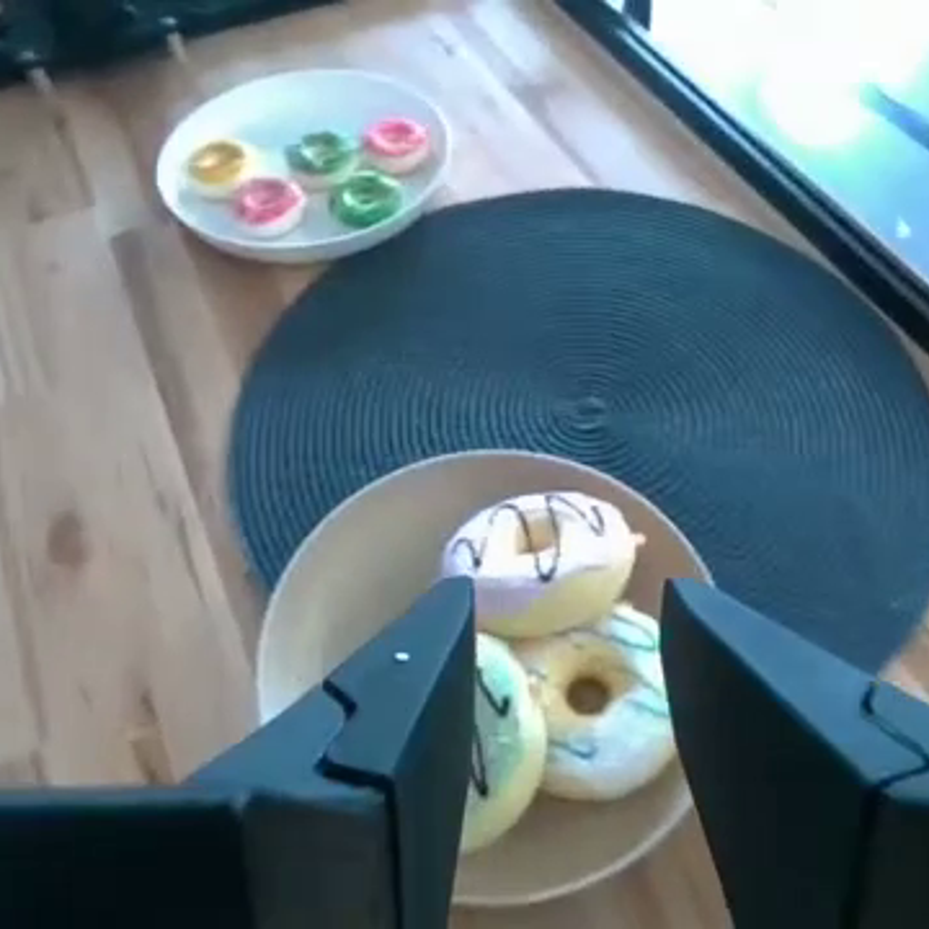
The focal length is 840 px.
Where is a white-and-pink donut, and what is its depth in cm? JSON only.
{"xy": [398, 138], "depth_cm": 57.3}
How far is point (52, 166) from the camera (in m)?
0.595
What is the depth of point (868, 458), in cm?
44.3
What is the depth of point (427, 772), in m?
0.071
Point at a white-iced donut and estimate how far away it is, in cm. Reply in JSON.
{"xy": [507, 739], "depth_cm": 30.1}
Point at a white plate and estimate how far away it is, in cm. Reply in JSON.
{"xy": [290, 104], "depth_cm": 61.1}
